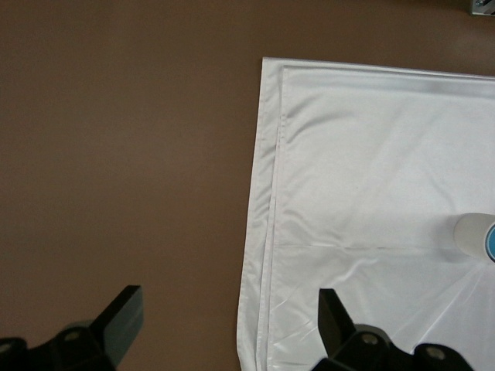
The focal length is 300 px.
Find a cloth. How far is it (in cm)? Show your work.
Position in the image: (373, 156)
Edge pixels: (248, 214), (459, 214)
Size in pixels = 459 - 248 = 211 px
Real size: about 42.8 cm
Distance = focal length * real size / size in pixels = 300 * 42.8 / 211 = 60.9 cm
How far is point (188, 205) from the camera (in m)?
0.606
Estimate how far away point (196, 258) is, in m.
0.610
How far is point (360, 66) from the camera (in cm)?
59.0
